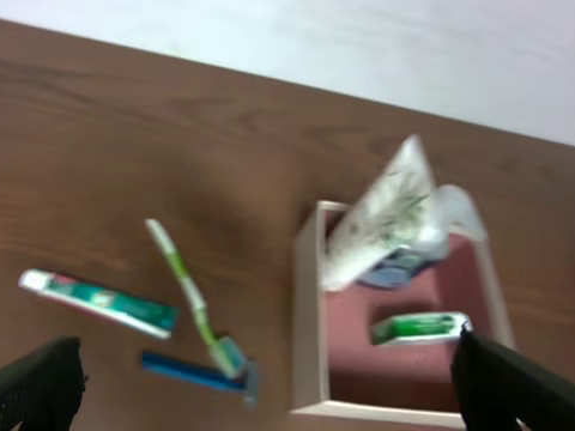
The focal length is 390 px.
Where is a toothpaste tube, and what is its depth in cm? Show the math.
Position in the image: (150, 316)
Opposite edges: (22, 274), (174, 325)
Size in pixels = √((174 - 22)² + (325 - 274)²) = 160 px
Real size ≈ 15.2 cm
Distance = focal length · real size / size in pixels = 390 · 15.2 / 160 = 37.0 cm
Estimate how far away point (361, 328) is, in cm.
43.9
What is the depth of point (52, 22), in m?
0.548
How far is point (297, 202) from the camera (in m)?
0.507
